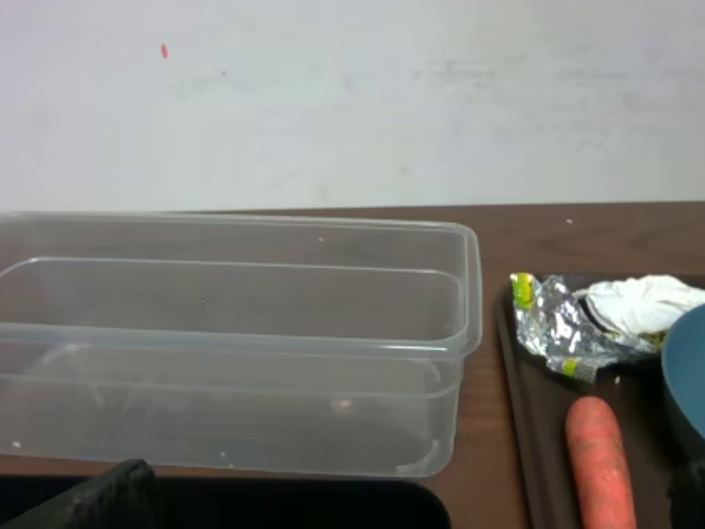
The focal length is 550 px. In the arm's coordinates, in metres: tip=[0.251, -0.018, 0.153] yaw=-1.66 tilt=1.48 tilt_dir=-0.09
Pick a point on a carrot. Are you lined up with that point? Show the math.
Carrot: pixel (591, 429)
Going straight down, the gripper lands: below the picture
Gap right in the picture ≈ 0.095 m
Gap up in the picture ≈ 0.148 m
Picture right, in the arm's axes = (cos(yaw), sin(yaw)) = (cos(-1.66), sin(-1.66)) = (-0.089, -0.996)
Picture up, in the arm's axes = (-sin(yaw), cos(yaw)) = (0.996, -0.089)
Move = gap right * picture right + gap up * picture up = 0.095 * (-0.089, -0.996) + 0.148 * (0.996, -0.089) = (0.139, -0.108) m
Goal = tip + move = (0.251, -0.018) + (0.139, -0.108) = (0.390, -0.126) m
Distance to move = sqrt(0.139^2 + (-0.108)^2) = 0.176 m
Lined up (within 0.02 m)? 0.176 >= 0.02, so no
